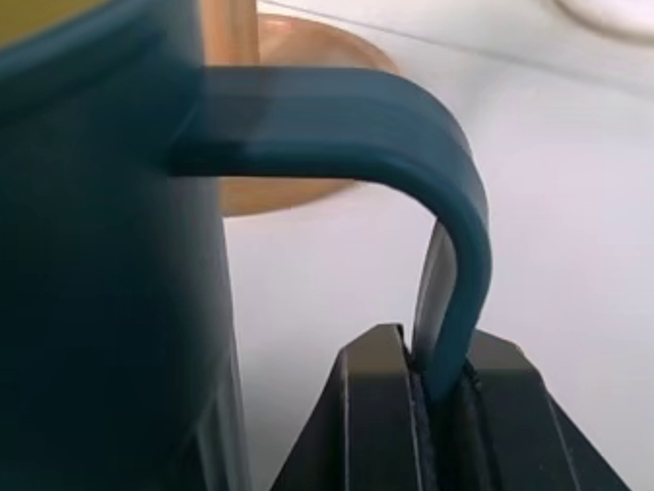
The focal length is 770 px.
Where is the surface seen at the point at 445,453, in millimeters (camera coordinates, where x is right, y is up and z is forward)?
(11, -20, 72)

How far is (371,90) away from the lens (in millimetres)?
72

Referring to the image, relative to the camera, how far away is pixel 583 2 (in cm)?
31.4

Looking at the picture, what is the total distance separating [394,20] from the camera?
328mm

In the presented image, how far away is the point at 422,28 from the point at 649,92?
0.310 feet

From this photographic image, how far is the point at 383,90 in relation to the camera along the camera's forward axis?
72mm

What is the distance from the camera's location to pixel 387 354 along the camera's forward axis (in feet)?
0.258

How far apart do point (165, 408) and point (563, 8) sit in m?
0.310

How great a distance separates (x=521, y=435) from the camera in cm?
6.7

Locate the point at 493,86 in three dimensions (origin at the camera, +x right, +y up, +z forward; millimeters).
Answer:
(61, 58, 286)

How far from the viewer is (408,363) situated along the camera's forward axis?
0.079 m

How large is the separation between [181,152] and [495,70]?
0.816ft

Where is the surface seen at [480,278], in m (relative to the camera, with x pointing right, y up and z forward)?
(0.014, -0.003, 0.068)

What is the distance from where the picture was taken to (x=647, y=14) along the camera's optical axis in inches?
11.93

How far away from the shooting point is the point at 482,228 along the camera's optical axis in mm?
67

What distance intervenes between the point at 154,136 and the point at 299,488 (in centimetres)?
3.2
